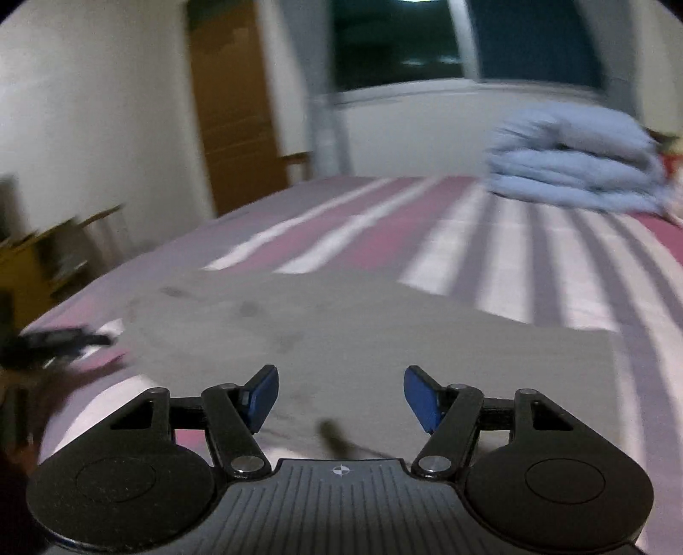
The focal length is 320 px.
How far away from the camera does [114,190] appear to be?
5.445ft

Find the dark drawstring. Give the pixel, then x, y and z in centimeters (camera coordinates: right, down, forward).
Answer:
[337, 440], at (-0.3, 8.9, 18.2)

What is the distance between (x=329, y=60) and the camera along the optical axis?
1.431 metres

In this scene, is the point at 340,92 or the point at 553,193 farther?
the point at 340,92

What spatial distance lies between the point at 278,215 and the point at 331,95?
3.869 ft

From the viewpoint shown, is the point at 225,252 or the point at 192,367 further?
the point at 225,252

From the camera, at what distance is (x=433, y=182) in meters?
0.984

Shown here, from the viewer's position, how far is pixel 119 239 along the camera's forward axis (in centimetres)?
164.3

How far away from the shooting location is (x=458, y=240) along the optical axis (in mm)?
470

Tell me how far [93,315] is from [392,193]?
2.636 feet

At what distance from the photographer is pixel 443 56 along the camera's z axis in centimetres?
128.2

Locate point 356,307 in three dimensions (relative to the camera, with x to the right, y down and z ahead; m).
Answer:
(0.013, 0.010, 0.319)

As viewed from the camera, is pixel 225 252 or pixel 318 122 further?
pixel 318 122

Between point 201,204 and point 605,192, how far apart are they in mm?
2595

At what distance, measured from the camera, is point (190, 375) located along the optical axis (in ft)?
0.819

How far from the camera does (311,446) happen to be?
18.0 centimetres

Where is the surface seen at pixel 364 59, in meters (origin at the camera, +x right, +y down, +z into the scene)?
(0.125, -1.384, 1.469)

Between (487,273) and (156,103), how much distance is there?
254.1cm
